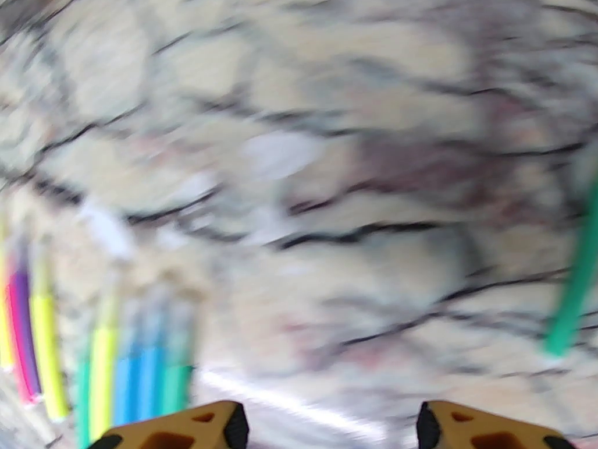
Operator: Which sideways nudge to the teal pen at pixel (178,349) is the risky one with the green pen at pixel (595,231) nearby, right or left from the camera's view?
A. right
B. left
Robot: A
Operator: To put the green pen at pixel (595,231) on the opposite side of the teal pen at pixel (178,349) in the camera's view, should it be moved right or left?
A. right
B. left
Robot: B
